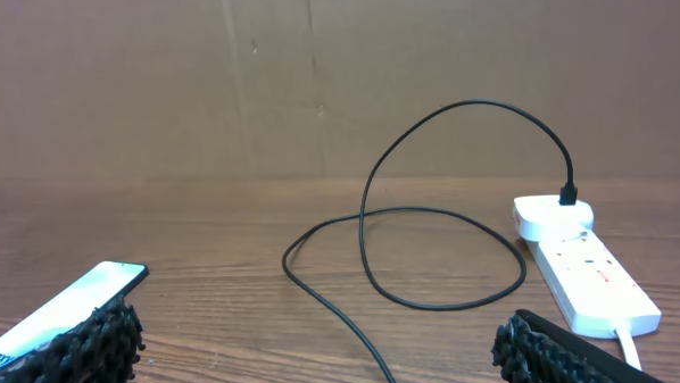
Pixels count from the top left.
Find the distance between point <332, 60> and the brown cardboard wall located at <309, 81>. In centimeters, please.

about 5.0 centimeters

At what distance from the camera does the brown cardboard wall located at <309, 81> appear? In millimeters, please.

about 599 millimeters

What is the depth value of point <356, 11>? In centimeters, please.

about 54.4 centimeters

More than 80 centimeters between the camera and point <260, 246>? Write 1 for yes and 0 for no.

0

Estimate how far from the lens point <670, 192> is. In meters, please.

about 0.504 meters

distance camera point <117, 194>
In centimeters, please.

about 67.8 centimeters

